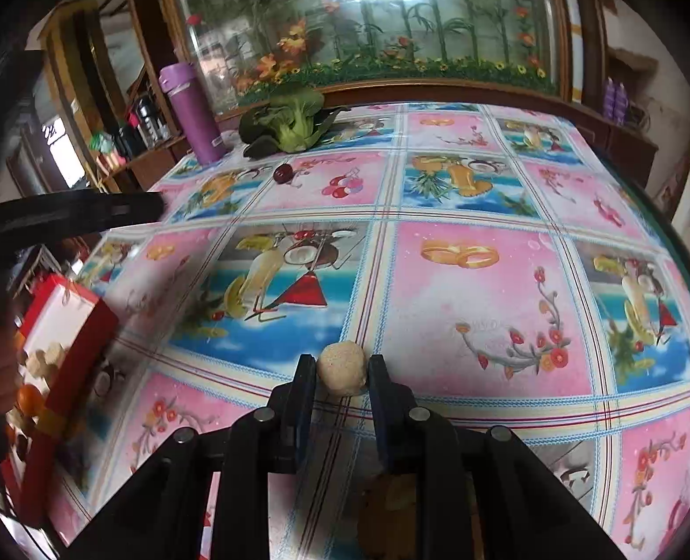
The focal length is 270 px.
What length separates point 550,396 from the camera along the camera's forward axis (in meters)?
0.097

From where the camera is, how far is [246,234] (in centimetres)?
22.6

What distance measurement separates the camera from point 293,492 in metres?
0.091

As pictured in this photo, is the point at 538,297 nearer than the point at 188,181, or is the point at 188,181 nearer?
the point at 538,297

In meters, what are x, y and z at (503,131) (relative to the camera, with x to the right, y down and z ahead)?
(0.236, -0.226, 0.312)

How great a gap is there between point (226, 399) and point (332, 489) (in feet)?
0.244

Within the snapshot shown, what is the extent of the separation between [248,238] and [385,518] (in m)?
0.220

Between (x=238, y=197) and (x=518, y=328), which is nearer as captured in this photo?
(x=518, y=328)

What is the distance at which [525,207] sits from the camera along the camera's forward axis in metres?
0.194

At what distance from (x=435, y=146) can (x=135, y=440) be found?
1.337 feet

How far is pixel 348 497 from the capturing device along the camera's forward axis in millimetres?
87

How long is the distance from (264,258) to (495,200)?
20.0cm

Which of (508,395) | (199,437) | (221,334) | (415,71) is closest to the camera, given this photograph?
(199,437)

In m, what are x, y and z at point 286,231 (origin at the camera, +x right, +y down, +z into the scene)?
(-0.047, -0.040, 0.217)

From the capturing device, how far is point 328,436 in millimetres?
108

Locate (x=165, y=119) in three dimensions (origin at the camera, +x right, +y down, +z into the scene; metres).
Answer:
(-1.066, -0.984, 1.155)

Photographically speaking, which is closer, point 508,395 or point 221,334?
point 508,395

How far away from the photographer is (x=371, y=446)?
0.335 feet

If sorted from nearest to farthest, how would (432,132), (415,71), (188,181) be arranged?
1. (432,132)
2. (188,181)
3. (415,71)

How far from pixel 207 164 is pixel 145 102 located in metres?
1.521

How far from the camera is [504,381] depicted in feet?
0.358

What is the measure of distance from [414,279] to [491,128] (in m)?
0.330

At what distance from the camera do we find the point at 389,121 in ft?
1.237
